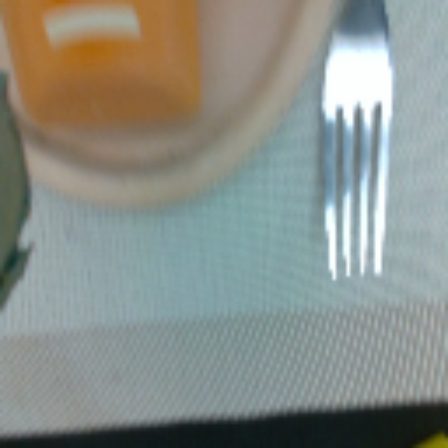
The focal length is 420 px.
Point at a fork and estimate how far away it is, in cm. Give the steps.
Position in the image: (358, 85)
Opposite edges: (323, 140), (386, 140)
Span in the image = 386 - 323 = 63 px
True span ≈ 2.3 cm
Depth = focal length * true span / span in the image = 420 * 2.3 / 63 = 15.3 cm
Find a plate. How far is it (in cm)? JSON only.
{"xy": [257, 54], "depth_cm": 14.5}
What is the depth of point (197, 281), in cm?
17.9
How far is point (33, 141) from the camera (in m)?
0.16
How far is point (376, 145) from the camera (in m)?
0.16
